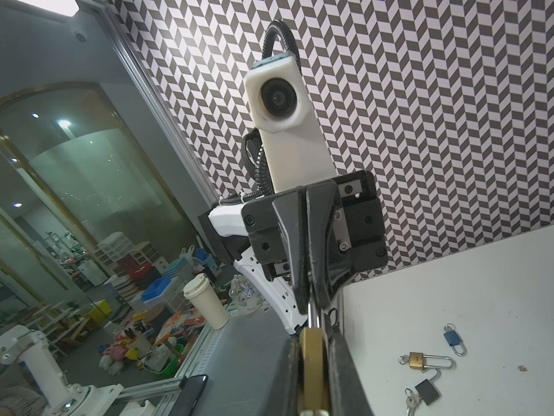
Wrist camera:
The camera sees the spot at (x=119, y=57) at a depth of 67.7 cm.
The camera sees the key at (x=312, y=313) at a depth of 10.1 cm.
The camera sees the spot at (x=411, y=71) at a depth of 53.2 cm.
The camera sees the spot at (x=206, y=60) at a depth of 63.7 cm.
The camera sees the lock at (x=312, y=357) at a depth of 7.5 cm.
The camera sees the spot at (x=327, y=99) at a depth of 59.7 cm.
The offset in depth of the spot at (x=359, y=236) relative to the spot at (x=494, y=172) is -39.3 cm.
